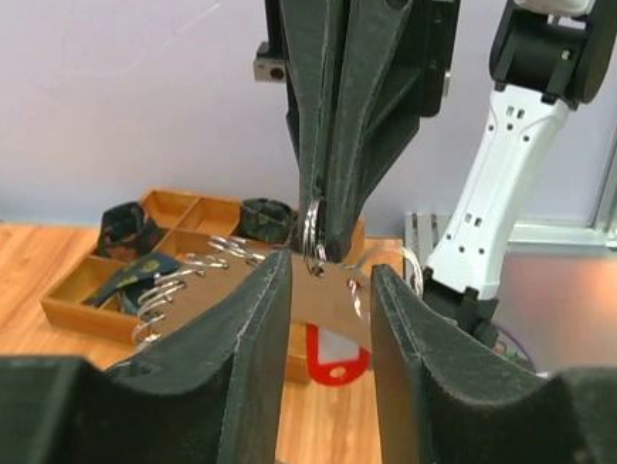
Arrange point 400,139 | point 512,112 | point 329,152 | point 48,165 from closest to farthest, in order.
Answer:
point 329,152 < point 400,139 < point 512,112 < point 48,165

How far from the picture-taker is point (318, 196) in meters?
0.165

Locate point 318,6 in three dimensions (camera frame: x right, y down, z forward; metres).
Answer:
(0.003, -0.068, 0.163)

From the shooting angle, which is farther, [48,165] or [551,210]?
[48,165]

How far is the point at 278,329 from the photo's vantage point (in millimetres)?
118

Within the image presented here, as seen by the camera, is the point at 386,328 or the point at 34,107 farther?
the point at 34,107

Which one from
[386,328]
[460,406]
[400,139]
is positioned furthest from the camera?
[400,139]

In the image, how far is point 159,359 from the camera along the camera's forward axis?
8.0 centimetres

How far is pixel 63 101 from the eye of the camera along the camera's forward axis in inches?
32.68

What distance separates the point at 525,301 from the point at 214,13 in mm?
554

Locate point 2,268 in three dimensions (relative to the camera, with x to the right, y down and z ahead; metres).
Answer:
(-0.445, 0.053, 0.821)

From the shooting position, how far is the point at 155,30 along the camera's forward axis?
0.745 m

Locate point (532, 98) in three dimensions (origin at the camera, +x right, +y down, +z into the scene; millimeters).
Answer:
(198, -118, 475)

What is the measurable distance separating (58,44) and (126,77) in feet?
0.334

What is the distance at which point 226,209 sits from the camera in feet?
2.810

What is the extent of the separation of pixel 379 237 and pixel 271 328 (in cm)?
80.3

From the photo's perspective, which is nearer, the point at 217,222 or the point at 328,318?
the point at 328,318

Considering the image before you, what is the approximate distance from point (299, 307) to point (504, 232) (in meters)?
0.388

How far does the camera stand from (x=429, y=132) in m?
0.788

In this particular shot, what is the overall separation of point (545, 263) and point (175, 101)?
0.579 metres

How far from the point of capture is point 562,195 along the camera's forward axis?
0.810 meters

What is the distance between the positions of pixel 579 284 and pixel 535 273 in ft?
0.188

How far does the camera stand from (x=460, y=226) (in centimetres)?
51.7
